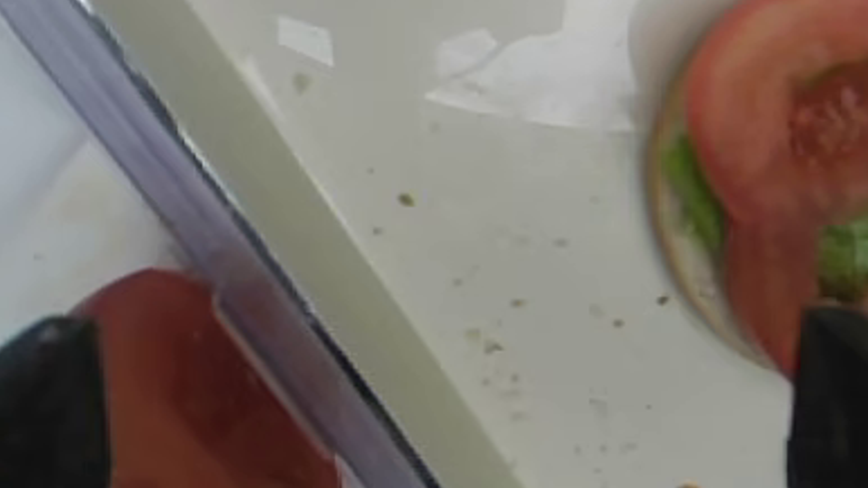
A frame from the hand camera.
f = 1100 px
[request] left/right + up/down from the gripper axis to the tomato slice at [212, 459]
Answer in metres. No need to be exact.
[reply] 0.04m to the left / 0.05m down
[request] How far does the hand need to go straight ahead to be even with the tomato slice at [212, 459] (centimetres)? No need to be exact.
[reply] 6cm
